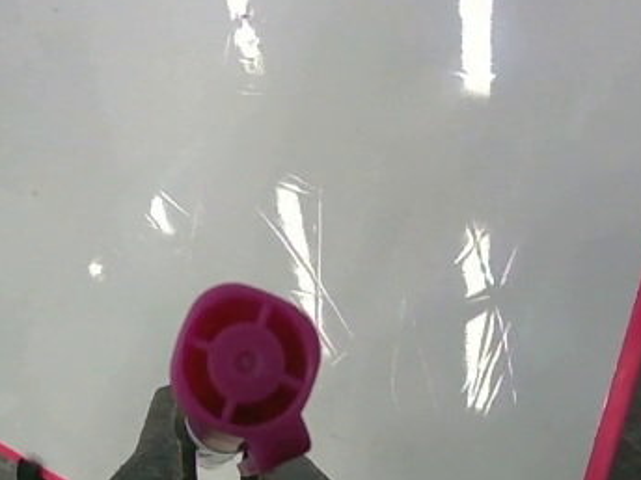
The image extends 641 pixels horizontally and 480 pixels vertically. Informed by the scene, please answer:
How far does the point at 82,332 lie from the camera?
0.330m

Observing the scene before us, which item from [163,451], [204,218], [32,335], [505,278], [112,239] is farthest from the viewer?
[32,335]

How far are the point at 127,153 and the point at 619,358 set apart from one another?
0.658 ft

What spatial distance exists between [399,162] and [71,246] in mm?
162

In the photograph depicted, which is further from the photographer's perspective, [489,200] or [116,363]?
[116,363]

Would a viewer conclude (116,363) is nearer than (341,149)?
No

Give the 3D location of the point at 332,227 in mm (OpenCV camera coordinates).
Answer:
(4, -4, 263)

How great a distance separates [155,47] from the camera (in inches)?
11.52

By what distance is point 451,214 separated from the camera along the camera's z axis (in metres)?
0.241

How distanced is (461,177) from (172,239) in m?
0.122

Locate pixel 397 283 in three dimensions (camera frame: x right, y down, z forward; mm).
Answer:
(26, 15, 253)

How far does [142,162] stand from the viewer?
0.301 metres

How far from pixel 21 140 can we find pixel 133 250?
3.21 inches

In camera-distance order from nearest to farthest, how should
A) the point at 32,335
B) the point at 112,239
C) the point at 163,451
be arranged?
the point at 163,451 < the point at 112,239 < the point at 32,335

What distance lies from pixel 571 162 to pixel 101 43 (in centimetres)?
19.2

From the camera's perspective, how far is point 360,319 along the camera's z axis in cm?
26.1

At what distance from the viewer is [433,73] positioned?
0.242 metres

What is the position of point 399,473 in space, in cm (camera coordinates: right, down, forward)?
(2.8, 8.4, 26.0)

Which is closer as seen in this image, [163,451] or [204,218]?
[163,451]

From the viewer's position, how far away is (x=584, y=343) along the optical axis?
0.224 m

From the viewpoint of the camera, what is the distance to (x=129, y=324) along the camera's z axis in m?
0.315

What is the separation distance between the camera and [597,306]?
0.727 ft

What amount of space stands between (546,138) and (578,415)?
0.275 ft
